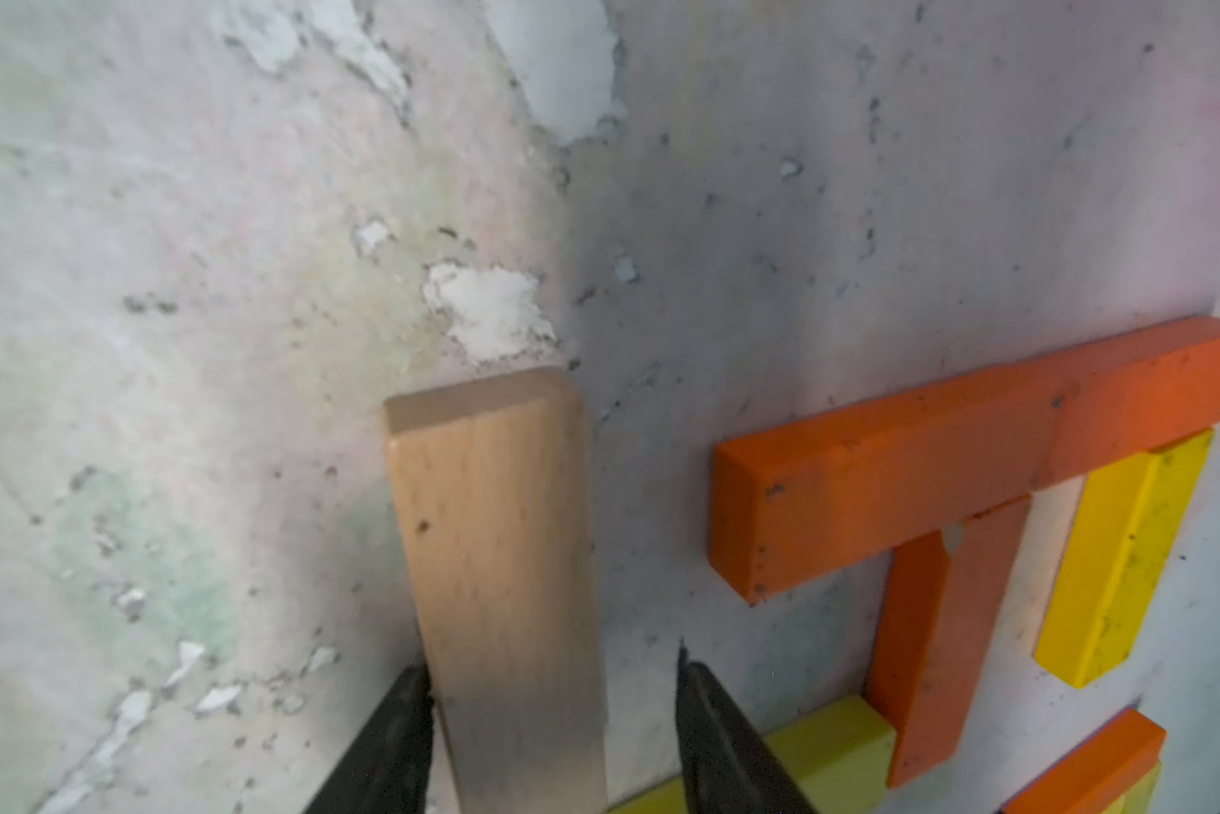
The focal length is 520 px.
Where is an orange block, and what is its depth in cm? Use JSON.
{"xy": [952, 569], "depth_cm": 13.2}
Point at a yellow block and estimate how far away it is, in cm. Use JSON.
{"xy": [1136, 492], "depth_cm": 15.8}
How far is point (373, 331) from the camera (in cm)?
7.9
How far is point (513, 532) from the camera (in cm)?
8.0
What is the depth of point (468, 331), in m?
0.084
